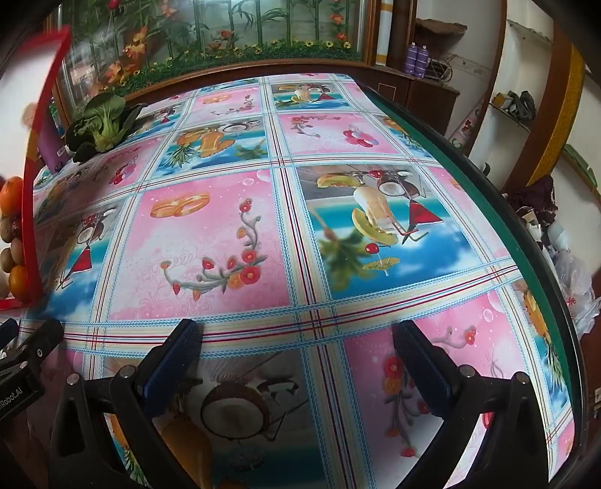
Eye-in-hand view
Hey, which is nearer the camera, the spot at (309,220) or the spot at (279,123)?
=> the spot at (309,220)
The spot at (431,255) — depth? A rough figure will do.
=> 6 in
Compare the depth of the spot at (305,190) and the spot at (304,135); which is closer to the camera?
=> the spot at (305,190)
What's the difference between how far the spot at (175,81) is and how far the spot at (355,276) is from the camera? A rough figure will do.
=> 25 in
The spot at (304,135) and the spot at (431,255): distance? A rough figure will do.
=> 7 in
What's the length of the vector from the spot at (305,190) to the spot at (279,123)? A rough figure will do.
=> 6 in
